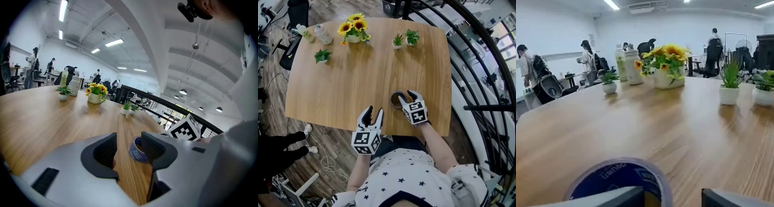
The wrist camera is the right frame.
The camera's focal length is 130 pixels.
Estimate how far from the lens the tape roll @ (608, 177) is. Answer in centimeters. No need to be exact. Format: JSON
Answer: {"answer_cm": 12}
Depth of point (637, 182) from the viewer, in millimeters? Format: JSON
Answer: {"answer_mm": 123}
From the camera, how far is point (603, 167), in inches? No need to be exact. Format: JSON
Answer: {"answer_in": 5}
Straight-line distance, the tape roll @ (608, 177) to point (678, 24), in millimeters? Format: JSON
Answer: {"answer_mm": 5946}
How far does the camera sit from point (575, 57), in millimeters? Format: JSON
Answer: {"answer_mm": 4744}
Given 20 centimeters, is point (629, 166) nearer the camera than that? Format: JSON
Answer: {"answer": true}
